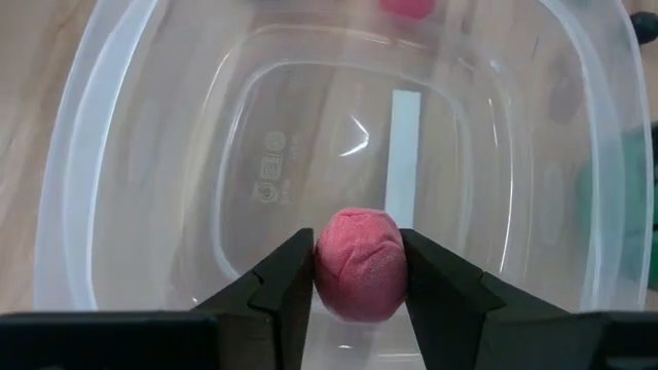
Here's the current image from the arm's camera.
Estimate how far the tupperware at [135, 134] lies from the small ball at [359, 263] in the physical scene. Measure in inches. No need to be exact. Approximately 5 in
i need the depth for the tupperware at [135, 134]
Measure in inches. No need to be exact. Approximately 6 in
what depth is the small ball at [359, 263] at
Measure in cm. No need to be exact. Approximately 9 cm
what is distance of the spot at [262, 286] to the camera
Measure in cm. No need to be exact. Approximately 7 cm
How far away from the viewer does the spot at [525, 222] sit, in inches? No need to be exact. Approximately 6 in
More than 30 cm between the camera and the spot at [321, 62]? Nope
